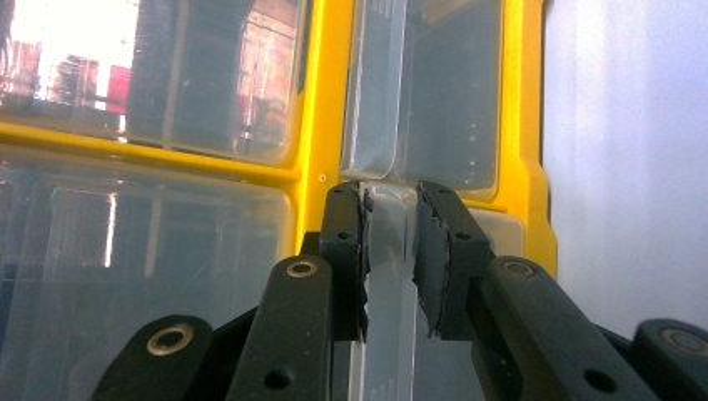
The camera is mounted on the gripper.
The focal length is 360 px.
* **estimated depth of point (351, 335):** 8 cm
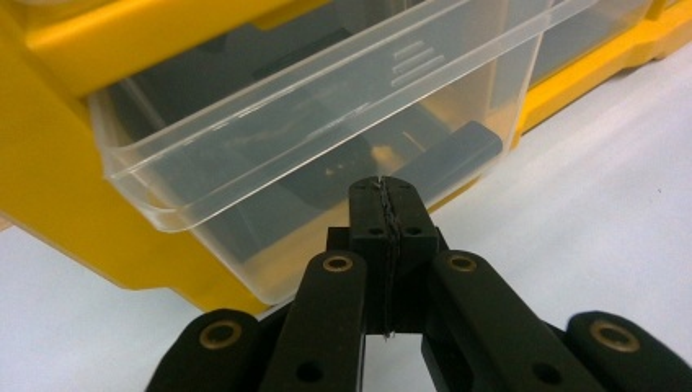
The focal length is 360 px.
* **estimated depth of point (95, 62):** 6 cm
